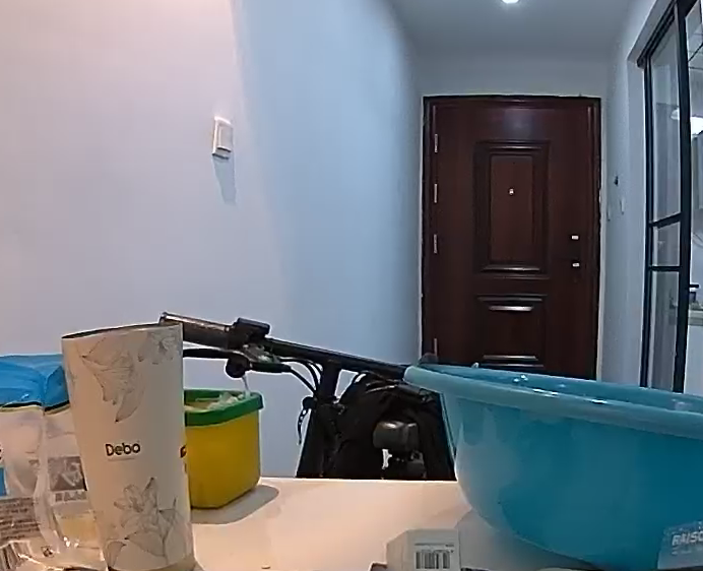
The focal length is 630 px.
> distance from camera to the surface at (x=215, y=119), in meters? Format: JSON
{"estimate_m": 1.434}
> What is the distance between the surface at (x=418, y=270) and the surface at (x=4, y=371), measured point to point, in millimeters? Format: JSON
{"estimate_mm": 3753}
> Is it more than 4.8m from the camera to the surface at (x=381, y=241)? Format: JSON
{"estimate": false}
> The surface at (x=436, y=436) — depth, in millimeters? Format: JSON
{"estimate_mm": 1157}
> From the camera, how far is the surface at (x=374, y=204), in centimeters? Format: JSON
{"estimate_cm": 294.9}
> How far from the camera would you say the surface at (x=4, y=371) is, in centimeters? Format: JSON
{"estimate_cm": 37.3}
